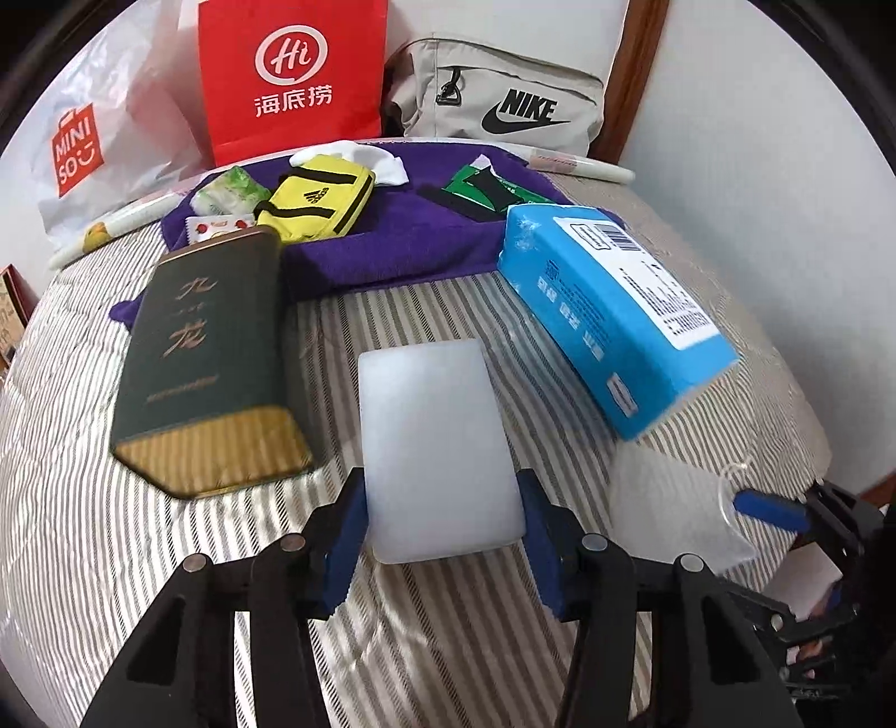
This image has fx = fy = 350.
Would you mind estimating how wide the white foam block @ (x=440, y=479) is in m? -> Maybe 0.049 metres.
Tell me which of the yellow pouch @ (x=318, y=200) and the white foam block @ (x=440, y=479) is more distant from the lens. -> The yellow pouch.
